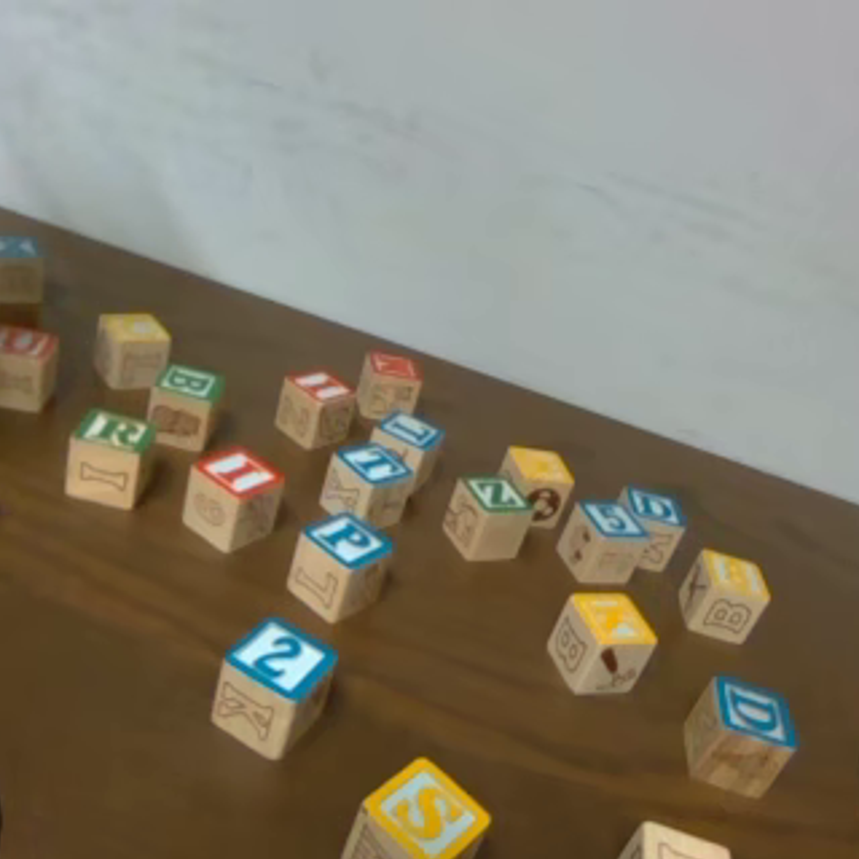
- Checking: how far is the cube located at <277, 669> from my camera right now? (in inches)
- 11.3 in
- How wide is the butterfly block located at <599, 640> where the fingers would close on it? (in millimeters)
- 45 mm
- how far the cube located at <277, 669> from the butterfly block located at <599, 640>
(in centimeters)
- 13.7 cm
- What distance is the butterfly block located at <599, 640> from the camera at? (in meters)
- 0.353 m
